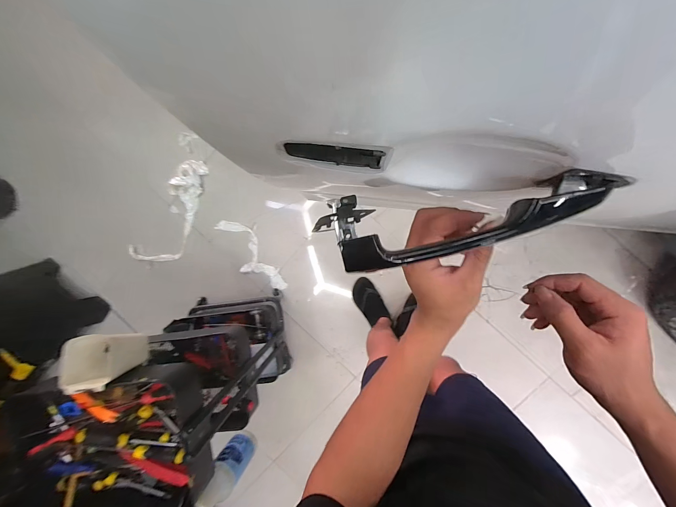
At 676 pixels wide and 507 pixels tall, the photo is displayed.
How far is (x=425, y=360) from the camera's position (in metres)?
0.322

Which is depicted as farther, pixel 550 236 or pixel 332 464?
pixel 550 236

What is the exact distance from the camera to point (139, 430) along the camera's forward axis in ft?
2.302

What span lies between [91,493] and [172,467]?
0.229 m

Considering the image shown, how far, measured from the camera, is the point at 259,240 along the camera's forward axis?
133.4 cm

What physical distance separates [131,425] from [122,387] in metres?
0.130

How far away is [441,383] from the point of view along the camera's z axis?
72.9 cm

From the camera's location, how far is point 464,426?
498 mm

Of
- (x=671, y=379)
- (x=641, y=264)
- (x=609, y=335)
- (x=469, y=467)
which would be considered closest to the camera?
(x=609, y=335)

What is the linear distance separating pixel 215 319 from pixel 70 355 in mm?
574

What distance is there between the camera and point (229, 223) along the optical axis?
52.52 inches

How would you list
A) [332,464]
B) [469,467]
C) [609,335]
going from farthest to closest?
[469,467] → [332,464] → [609,335]

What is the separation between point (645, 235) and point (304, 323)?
143.6 centimetres

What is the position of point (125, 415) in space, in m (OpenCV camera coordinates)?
(-0.524, 0.400, 0.708)

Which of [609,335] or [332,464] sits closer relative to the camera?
[609,335]

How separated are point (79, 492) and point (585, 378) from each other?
1.060 m

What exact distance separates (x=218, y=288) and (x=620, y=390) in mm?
1672

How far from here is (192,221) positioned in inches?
53.26

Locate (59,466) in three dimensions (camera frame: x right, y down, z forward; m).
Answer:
(-0.697, 0.533, 0.718)

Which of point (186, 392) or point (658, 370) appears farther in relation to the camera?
point (658, 370)

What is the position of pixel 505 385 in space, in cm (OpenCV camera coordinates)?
(77.0, 60.5, 131.6)

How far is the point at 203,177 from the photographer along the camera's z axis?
1317mm

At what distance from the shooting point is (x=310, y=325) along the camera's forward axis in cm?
141.9
